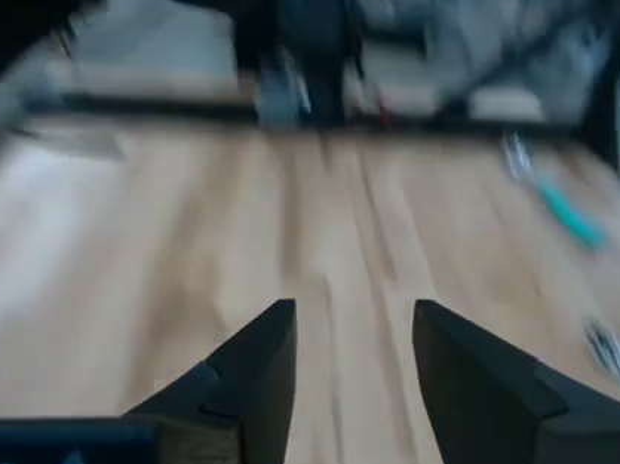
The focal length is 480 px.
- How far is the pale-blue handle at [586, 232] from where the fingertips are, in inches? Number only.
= 17.3
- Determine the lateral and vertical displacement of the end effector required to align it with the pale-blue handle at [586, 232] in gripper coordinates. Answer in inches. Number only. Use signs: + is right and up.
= [10.0, -3.9]
